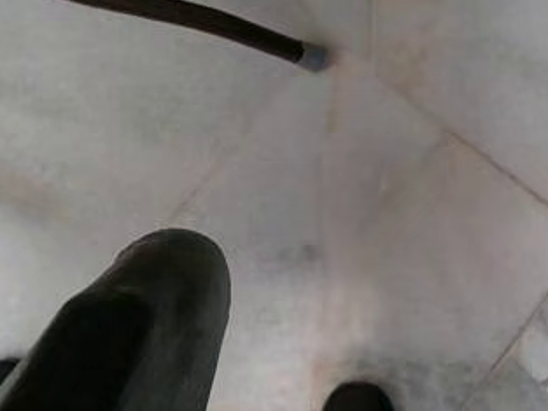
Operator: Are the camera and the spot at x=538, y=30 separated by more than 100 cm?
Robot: no
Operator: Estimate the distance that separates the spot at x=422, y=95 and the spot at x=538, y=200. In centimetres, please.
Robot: approximately 14.4 cm
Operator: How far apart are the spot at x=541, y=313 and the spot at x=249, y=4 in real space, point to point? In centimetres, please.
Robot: approximately 39.7 cm
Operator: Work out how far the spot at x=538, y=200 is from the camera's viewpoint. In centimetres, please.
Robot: approximately 61.9 cm
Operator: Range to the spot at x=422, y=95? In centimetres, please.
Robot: approximately 64.7 cm
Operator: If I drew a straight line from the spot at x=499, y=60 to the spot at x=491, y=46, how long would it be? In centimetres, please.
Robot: approximately 1.6 cm
